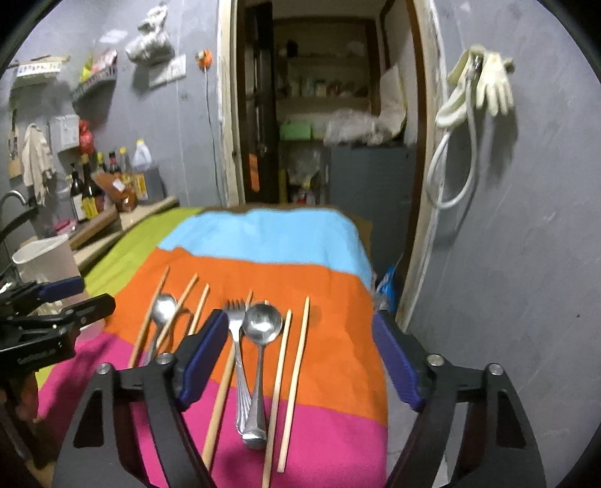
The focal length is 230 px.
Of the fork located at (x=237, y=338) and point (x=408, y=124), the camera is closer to the fork located at (x=237, y=338).
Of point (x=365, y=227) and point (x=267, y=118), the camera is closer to point (x=365, y=227).
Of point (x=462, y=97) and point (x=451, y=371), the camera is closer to point (x=451, y=371).
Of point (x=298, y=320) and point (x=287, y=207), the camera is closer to point (x=298, y=320).
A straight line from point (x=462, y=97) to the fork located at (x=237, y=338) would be 77.0 cm long.
